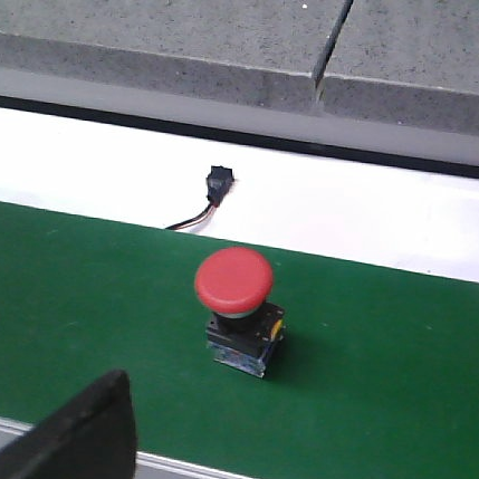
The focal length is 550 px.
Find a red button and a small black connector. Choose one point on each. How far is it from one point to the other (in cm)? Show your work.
Red button: at (235, 279), depth: about 25.3 cm
Small black connector: at (220, 181), depth: about 49.3 cm
Difference in the image plane: about 8.9 cm
Depth difference = 49.3 - 25.3 = 24.0 cm
Straight-line distance = sqrt(difference in the image plane^2 + depth difference^2) = sqrt(8.9^2 + 24.0^2) = 25.6 cm
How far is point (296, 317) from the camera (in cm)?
33.7
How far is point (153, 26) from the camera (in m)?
0.505
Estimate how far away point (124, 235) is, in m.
0.380
